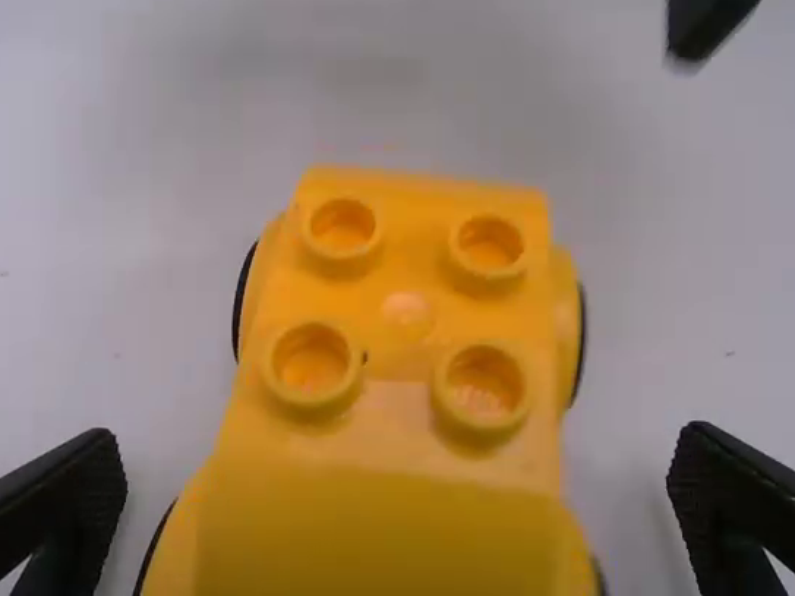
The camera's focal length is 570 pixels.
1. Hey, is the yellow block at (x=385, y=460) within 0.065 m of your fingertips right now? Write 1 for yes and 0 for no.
1
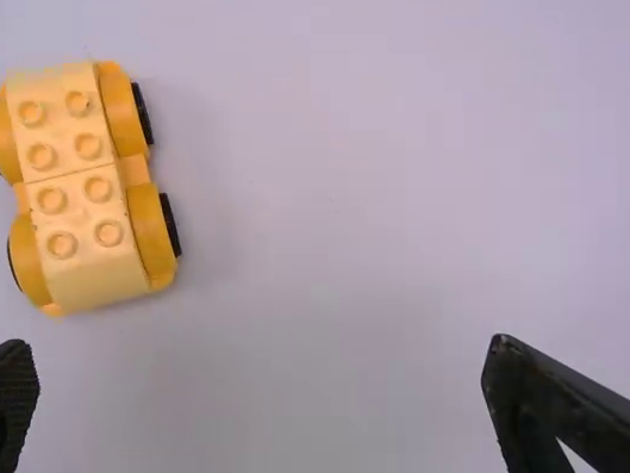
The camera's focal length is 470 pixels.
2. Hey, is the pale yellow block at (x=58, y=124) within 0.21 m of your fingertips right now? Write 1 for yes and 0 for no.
1
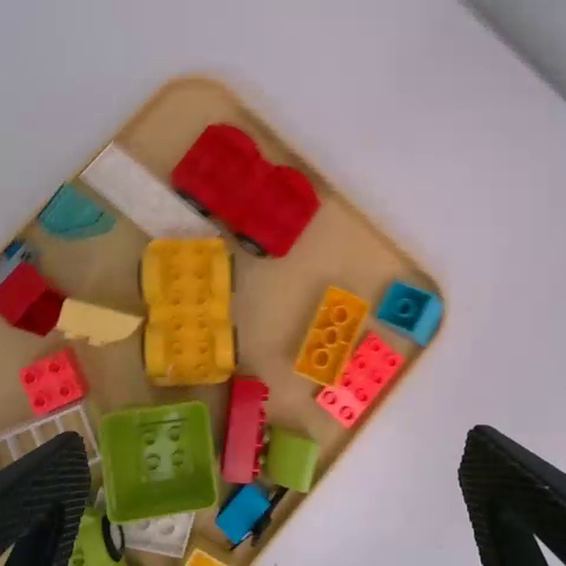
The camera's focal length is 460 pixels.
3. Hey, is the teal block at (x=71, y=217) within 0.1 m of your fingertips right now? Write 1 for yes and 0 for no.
0
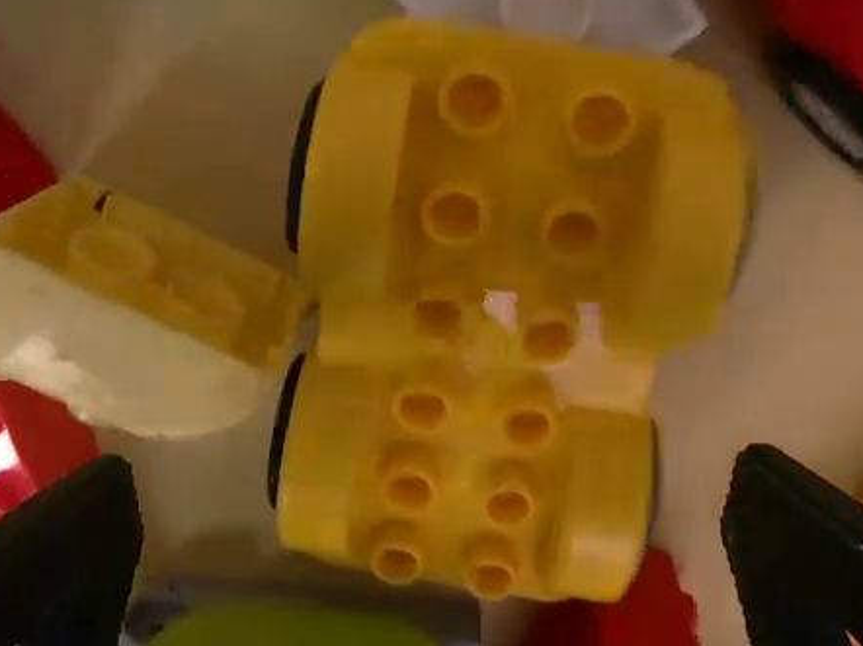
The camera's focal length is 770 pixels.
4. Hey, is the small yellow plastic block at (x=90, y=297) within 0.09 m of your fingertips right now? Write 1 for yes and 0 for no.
1
